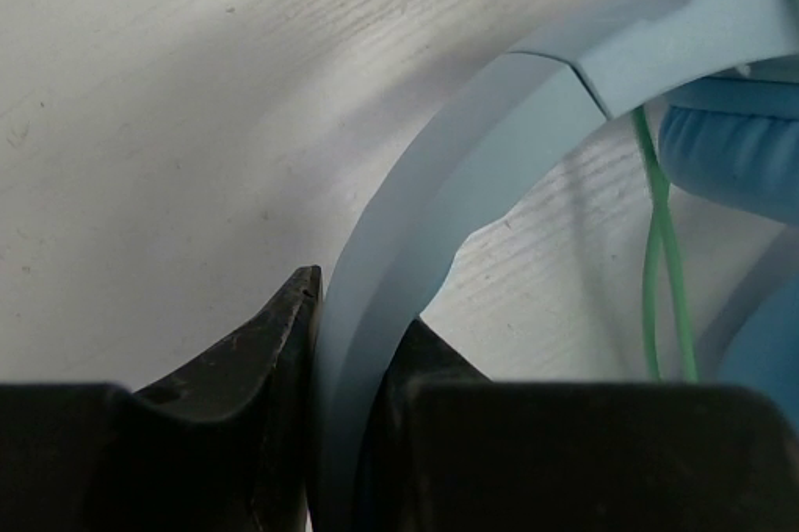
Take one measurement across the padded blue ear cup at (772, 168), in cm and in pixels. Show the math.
Real size ≈ 2.1 cm
Edge pixels: (769, 216), (778, 85)
Apparent size = √((778 − 769)² + (216 − 85)²) = 131 px
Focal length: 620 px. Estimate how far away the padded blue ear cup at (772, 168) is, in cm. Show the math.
Depth = focal length × real size / apparent size = 620 × 2.1 / 131 = 9.9 cm
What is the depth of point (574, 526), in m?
0.029
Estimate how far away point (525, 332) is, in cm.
19.4
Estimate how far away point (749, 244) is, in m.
0.199
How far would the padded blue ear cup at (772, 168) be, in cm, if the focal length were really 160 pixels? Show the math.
Depth = focal length × real size / apparent size = 160 × 2.1 / 131 = 2.6 cm
